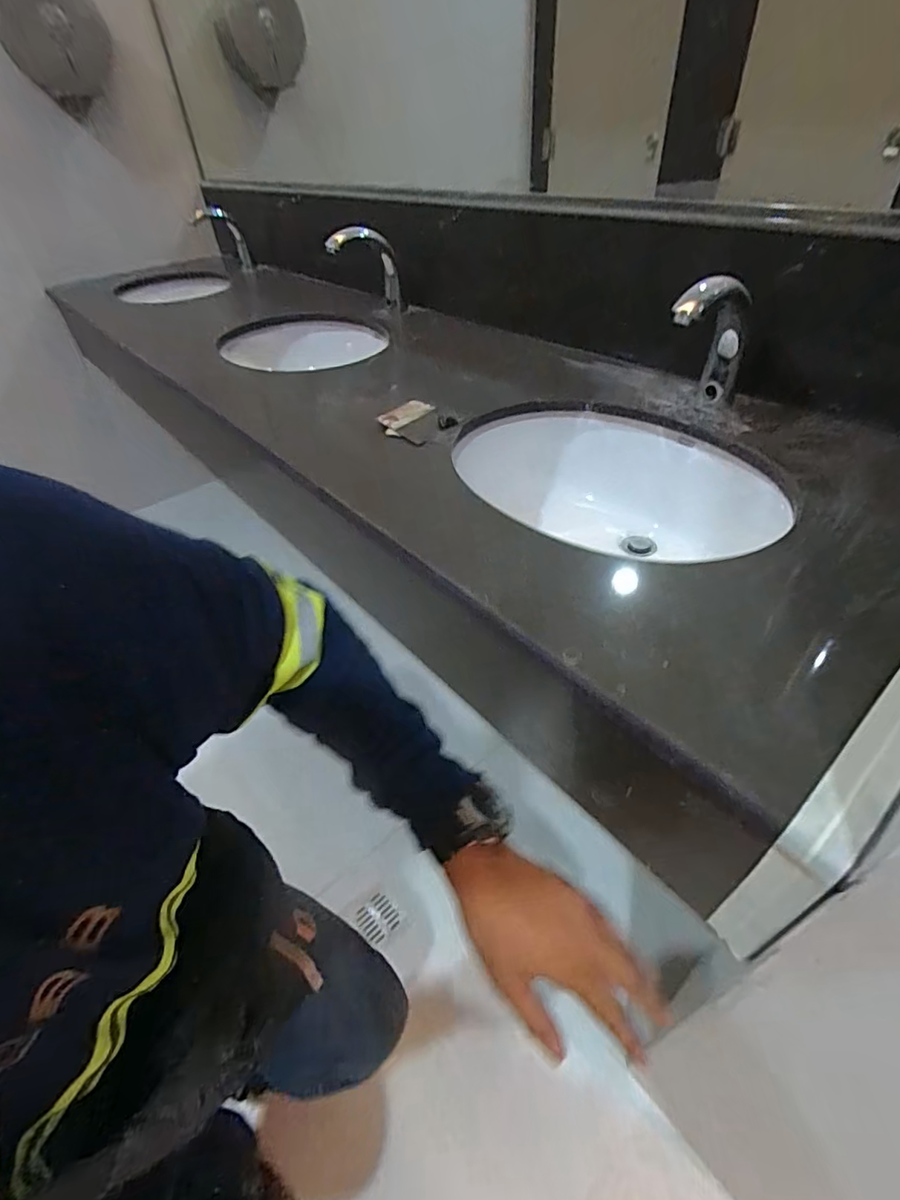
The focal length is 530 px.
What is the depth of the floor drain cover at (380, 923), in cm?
104.8
